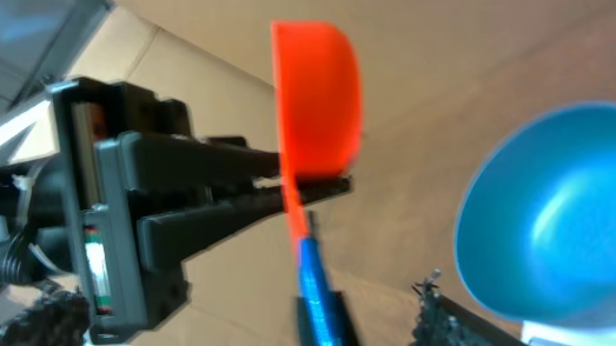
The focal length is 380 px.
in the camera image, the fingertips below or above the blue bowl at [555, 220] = Below.
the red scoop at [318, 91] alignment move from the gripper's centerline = Right: 2.0 cm; up: 4.3 cm.
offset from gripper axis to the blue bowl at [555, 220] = Right: 25.7 cm; down: 10.4 cm.
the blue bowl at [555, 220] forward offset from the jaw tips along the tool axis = 21.1 cm.
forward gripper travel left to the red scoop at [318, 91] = 5.4 cm.
